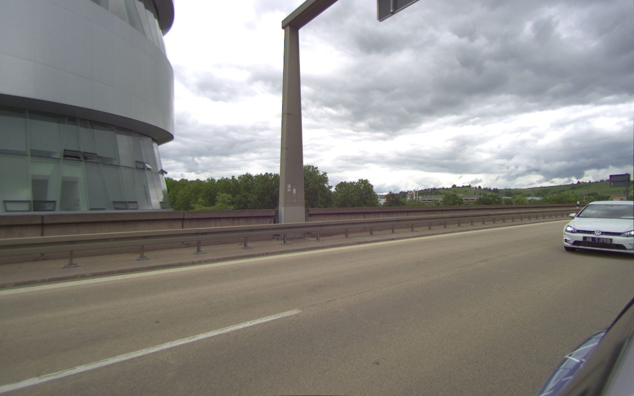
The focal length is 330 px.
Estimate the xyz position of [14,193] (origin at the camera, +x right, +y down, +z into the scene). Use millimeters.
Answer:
(-18681, -16, 20531)

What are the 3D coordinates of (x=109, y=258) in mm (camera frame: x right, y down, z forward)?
(-4641, 1414, 7491)

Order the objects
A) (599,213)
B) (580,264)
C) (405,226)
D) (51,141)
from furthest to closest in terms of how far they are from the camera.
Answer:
1. (51,141)
2. (405,226)
3. (599,213)
4. (580,264)

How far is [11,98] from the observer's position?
20.4 meters

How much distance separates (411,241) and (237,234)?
5977mm

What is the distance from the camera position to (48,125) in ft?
75.3

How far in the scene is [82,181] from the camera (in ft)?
78.8

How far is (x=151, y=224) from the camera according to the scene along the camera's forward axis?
8.62 m

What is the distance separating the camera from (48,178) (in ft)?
73.0

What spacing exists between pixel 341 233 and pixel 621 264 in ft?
25.6

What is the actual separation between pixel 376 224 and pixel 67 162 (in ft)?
75.9

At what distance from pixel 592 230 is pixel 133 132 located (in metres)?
33.0

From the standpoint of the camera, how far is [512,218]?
22152 millimetres

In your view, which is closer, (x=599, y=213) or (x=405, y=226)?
(x=599, y=213)

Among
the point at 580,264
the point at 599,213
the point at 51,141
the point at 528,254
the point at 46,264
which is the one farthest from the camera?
the point at 51,141

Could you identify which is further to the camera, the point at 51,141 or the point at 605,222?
the point at 51,141

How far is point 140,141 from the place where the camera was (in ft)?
102

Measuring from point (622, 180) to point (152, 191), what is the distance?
57646 millimetres

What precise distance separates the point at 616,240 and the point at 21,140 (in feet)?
98.7

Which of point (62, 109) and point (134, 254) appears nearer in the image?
point (134, 254)

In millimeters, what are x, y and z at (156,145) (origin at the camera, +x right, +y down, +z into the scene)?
(-17244, -5151, 36097)

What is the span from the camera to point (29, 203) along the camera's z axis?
2096 cm

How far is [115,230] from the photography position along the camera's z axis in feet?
26.6
